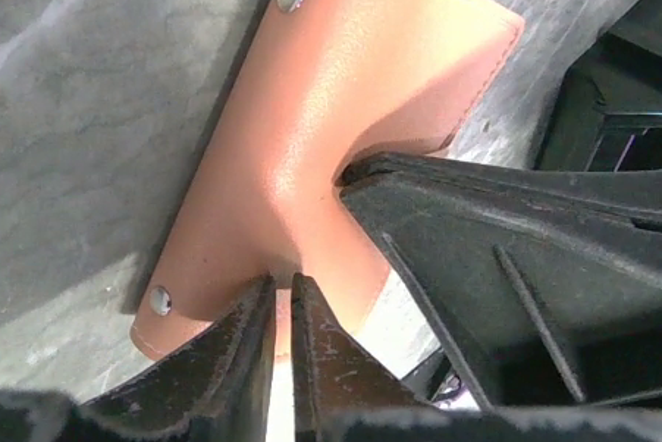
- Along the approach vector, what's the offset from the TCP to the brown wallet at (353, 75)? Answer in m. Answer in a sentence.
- The gripper's remaining advance to be level with the brown wallet at (353, 75) is 0.021 metres.
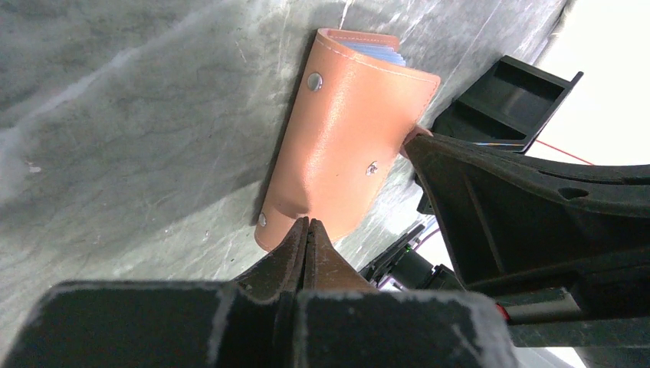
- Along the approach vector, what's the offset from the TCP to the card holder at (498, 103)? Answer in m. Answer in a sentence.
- The gripper's remaining advance to be level with the card holder at (498, 103) is 0.191 metres.
